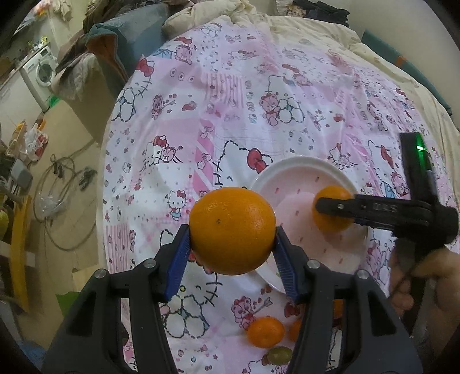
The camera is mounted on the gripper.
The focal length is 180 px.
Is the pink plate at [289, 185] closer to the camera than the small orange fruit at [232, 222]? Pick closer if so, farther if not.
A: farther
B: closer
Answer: A
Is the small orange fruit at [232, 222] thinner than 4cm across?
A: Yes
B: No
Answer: B
